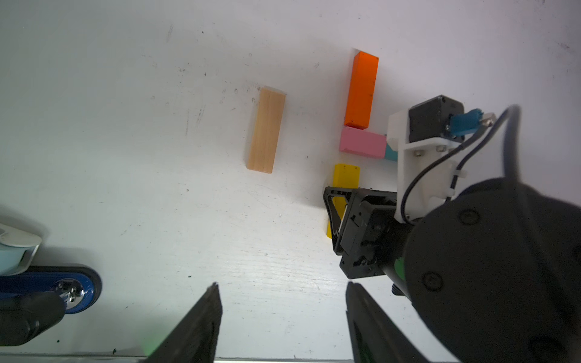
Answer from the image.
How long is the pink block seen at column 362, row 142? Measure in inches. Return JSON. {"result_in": 2.4}
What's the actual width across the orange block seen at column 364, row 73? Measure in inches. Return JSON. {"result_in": 1.3}
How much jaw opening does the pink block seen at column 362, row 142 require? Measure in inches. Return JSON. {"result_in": 1.2}
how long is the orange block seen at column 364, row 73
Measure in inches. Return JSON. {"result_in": 3.6}
